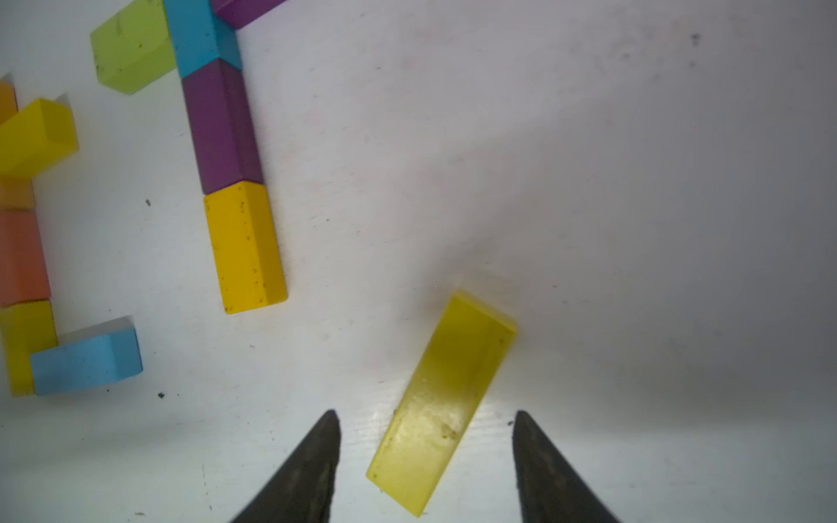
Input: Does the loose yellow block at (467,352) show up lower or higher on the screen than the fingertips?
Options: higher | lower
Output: higher
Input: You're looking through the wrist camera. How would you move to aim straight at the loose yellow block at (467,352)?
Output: right 0.7 in, then up 0.1 in
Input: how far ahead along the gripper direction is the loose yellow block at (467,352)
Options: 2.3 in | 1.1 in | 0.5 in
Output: 1.1 in
